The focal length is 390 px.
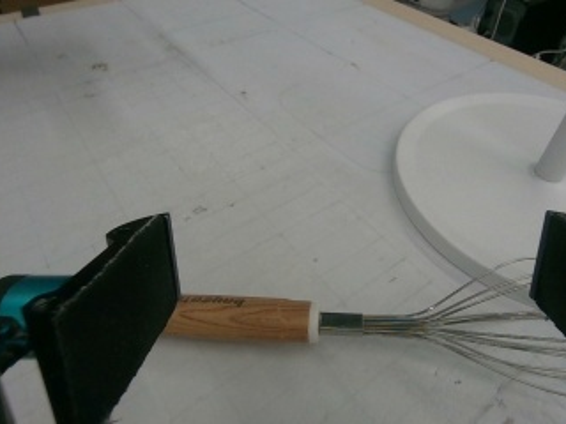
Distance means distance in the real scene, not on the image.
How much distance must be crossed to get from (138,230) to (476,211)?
0.639ft

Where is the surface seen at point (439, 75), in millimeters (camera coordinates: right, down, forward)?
(150, -132, 358)

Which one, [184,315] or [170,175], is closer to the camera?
[184,315]

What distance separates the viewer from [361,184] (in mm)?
256

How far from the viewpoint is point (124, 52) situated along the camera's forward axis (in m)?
0.41

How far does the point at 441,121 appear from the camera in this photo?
0.924 feet

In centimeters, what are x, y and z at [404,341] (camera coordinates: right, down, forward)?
(5.7, 6.1, 17.7)

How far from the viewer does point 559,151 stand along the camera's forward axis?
0.22 metres

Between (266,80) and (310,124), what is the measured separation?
8.4 centimetres

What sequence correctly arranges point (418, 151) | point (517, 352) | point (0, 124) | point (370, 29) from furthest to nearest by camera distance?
1. point (370, 29)
2. point (0, 124)
3. point (418, 151)
4. point (517, 352)

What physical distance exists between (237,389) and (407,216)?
138 mm

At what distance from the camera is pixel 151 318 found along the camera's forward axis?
0.08 m

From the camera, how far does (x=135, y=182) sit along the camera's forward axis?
0.878ft

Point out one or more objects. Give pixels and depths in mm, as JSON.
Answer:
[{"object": "whisk", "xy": [354, 324], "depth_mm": 177}]

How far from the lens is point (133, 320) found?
0.07m

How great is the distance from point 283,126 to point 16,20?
0.39 meters

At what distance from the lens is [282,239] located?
8.90 inches

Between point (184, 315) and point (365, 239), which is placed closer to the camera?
point (184, 315)
